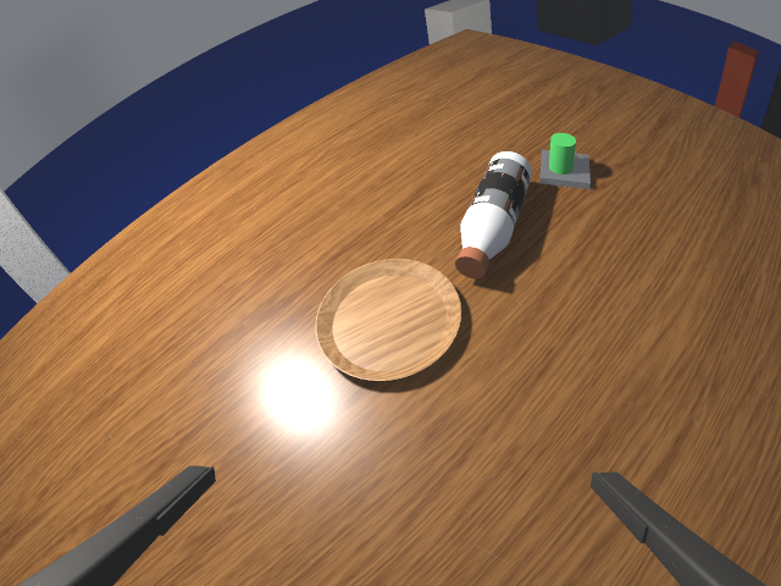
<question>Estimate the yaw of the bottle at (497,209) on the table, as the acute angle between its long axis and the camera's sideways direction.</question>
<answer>65 deg</answer>
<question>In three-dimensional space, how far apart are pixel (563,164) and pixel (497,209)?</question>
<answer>5.6 inches</answer>
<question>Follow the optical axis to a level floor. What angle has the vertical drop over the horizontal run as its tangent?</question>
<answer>51 deg</answer>
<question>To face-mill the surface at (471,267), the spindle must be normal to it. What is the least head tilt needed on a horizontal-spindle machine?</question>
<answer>0 deg</answer>
